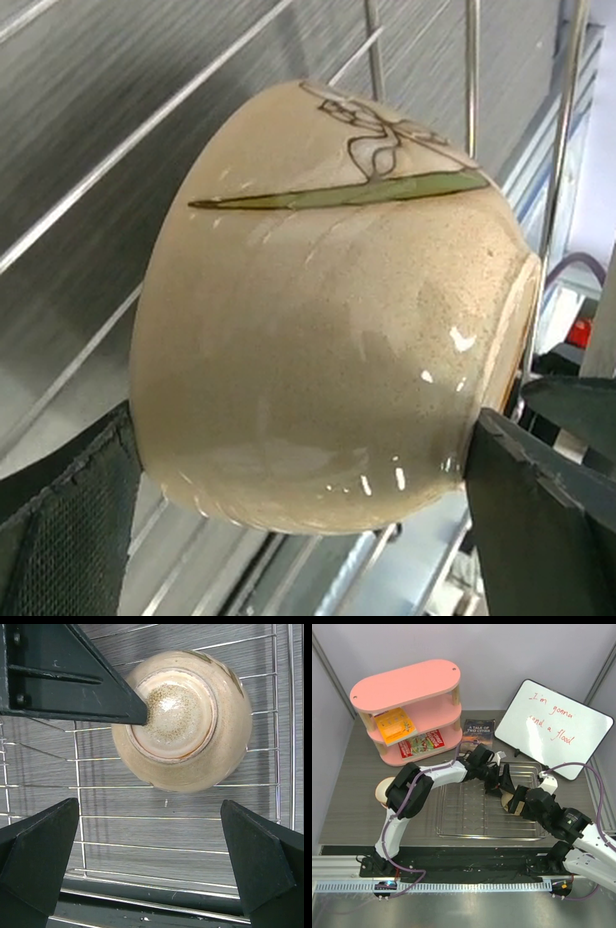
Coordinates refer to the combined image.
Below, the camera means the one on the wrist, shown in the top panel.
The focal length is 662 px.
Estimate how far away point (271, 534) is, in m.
0.333
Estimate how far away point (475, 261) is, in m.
0.129
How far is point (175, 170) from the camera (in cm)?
17.4
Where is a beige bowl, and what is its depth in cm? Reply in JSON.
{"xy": [322, 341], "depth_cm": 12.1}
